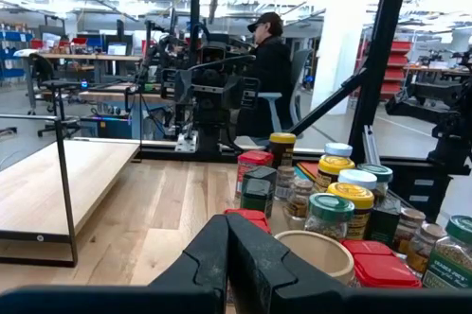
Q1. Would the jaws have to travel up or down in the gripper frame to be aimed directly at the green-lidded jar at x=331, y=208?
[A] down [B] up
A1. A

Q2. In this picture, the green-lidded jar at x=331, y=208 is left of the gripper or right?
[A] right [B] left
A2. A

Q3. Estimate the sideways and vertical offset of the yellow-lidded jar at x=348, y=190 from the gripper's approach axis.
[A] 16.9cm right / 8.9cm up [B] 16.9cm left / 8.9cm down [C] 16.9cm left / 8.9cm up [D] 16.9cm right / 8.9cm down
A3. D

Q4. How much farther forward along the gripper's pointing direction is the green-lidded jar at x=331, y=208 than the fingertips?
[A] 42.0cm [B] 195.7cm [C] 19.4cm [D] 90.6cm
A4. C

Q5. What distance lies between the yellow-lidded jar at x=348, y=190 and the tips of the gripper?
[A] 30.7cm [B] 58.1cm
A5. A

